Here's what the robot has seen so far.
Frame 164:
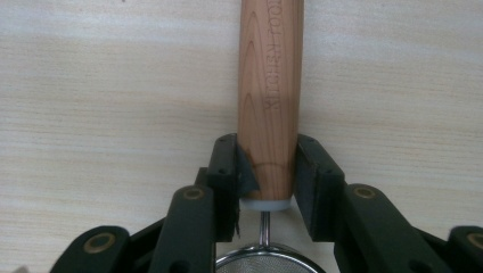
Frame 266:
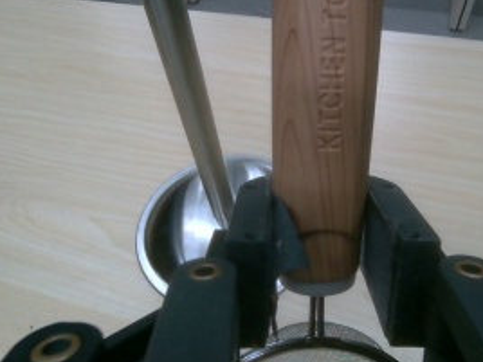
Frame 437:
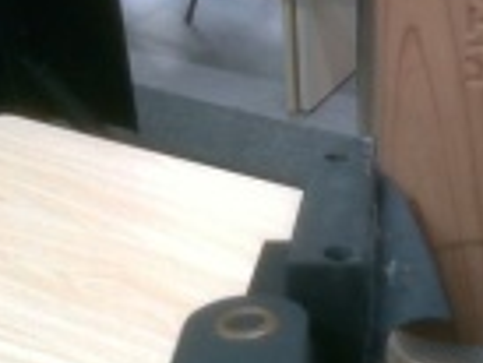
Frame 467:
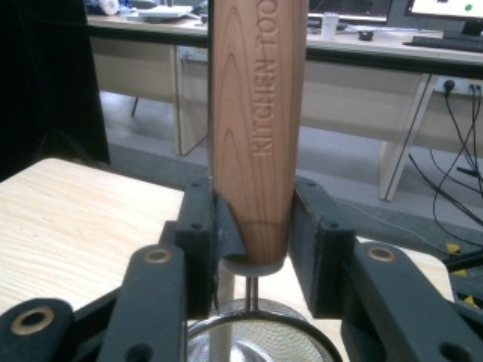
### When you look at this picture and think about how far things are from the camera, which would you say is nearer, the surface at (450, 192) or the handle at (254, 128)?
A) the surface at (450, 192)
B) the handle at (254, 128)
B

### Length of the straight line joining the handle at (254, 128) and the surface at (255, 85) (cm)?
1.1 centimeters

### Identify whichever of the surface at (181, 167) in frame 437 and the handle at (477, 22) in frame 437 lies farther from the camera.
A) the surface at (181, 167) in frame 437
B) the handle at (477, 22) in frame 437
A

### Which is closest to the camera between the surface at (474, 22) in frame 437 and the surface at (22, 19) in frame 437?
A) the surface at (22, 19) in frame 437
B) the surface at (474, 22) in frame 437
B

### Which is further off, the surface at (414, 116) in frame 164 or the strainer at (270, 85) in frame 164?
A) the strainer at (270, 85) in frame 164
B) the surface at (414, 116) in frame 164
B

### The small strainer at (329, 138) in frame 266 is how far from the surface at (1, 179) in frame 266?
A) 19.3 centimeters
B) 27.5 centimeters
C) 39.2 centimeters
C

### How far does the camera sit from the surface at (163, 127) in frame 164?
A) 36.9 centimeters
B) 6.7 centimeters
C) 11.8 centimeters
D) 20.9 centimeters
C

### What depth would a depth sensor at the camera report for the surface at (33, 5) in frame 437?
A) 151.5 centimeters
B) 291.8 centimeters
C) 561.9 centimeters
A

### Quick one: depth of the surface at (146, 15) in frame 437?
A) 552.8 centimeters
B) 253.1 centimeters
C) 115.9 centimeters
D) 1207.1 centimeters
B

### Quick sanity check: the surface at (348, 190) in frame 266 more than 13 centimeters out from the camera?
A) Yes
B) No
B

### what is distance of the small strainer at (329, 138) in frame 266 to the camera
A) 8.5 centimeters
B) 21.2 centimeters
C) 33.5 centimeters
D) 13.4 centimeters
A

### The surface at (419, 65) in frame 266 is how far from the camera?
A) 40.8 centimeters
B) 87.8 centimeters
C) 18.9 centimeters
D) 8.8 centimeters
A

